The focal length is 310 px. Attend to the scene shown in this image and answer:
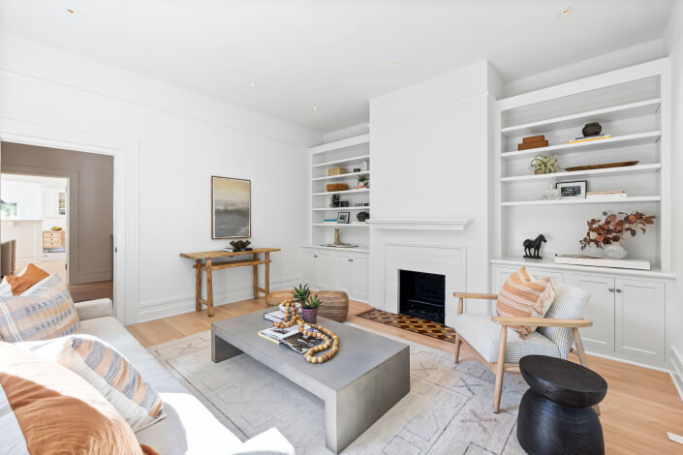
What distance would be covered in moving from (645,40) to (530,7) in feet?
4.53

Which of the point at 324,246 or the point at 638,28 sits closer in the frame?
the point at 638,28

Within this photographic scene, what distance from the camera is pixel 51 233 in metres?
8.85

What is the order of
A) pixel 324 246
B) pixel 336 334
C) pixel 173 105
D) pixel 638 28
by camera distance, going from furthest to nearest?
pixel 324 246 > pixel 173 105 > pixel 638 28 > pixel 336 334

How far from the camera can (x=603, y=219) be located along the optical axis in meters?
3.14

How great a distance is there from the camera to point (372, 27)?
2.77 metres

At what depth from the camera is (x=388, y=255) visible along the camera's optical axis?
4.14m

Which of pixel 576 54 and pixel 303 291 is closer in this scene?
pixel 303 291

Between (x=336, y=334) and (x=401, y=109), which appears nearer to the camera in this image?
(x=336, y=334)

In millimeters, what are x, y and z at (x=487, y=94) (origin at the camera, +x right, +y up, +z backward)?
(1543, 1405, -3291)

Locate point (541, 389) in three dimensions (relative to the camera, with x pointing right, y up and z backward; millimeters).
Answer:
(1001, -814, -1564)

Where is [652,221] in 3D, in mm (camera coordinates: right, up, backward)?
(2709, 55, -2719)

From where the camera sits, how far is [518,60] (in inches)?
129

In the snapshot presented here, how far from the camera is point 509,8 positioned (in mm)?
2520

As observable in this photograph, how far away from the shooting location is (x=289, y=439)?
1.73 meters

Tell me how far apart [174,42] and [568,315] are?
13.1ft

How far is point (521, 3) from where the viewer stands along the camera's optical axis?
2.47 m

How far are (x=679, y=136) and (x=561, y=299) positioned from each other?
5.21 feet

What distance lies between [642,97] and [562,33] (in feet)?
3.33

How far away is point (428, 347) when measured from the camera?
2965 millimetres

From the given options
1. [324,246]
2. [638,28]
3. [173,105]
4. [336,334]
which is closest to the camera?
[336,334]

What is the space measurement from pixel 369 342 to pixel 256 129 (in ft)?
12.5

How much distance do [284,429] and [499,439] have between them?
120cm
